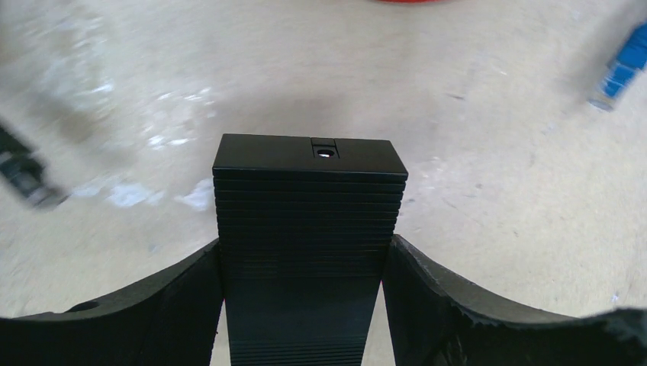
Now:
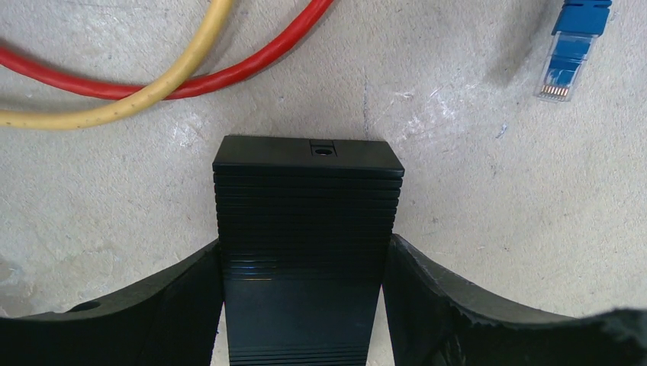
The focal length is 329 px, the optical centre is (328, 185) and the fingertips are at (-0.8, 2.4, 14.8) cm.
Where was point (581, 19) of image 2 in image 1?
[633, 58]
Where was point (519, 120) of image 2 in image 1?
[568, 122]
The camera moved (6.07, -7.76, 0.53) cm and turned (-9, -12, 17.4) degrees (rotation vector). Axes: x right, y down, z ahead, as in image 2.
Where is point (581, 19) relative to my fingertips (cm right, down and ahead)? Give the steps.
Match in image 1: (633, 58)
Lens distortion: small
Corrected for the turn = (633, 58) rotated by (9, 12, -17.4) degrees = (757, -190)
Parallax in y = -190 − 19 = -209 px
Pixels from centre = -190 − 185 = -375 px
Depth = (focal length × move down − pixels from centre × move ahead) ÷ parallax = (329 × (-7.76) − (-375) × 0.53) ÷ (-209) = (-2553.04 − (-198.75)) ÷ (-209) = -2354.29 ÷ (-209) = 11.3 cm
Right of the camera ≈ 8.8 cm
Down from the camera ≈ -5.9 cm
Offset = (right, down, depth) − fingertips = (8.8, -5.9, 11.3) − (-0.8, 2.4, 14.8) = (9.6, -8.3, -3.5) cm
Between the fingers? no
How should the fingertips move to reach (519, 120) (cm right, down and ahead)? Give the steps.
Match in image 1: (568, 122)
Lens distortion: small
Corrected for the turn = (568, 122) rotated by (9, 12, -17.4) degrees = (667, -56)
Parallax in y = -56 − 120 = -176 px
Pixels from centre = -56 − 185 = -241 px
Depth = (focal length × move down − pixels from centre × move ahead) ÷ parallax = (329 × (-7.76) − (-241) × 0.53) ÷ (-176) = (-2553.04 − (-127.73)) ÷ (-176) = -2425.31 ÷ (-176) = 13.8 cm
Right of the camera = (x − centre x) × depth ÷ focal length = (519 − 328) × 13.8 ÷ 329 = 8.0 cm
Down from the camera = (y − centre y) × depth ÷ focal length = (120 − 185) × 13.8 ÷ 329 = -2.7 cm
Offset = (right, down, depth) − fingertips = (8.0, -2.7, 13.8) − (-0.8, 2.4, 14.8) = (8.8, -5.1, -1.0) cm
Between the fingers? no
